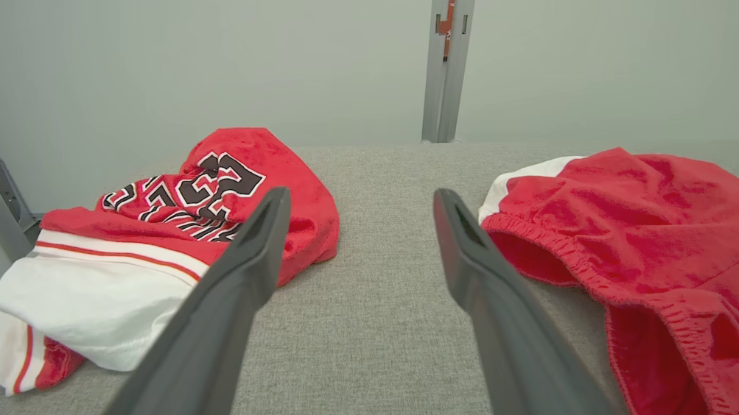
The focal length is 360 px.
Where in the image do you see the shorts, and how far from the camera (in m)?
(675, 252), 0.244 m

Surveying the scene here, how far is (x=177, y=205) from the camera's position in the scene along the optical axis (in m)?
0.303

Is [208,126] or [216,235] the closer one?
[216,235]

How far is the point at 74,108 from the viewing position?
2.245 feet

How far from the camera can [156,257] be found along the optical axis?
24.4cm

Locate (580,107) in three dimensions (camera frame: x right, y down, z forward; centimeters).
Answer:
(45.8, -21.7, 78.1)

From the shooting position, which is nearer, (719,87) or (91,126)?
(91,126)

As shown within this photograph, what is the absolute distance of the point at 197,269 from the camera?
0.233m

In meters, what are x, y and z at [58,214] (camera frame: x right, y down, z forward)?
(-0.226, 0.006, 0.244)

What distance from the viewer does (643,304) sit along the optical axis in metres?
0.191

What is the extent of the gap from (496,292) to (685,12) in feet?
3.101

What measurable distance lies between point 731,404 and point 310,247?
0.229 meters

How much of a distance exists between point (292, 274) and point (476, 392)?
0.447ft

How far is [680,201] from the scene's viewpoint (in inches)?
10.88

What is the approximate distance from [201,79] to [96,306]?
0.599 metres

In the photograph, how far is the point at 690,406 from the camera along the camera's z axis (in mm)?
194

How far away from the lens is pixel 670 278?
0.237m
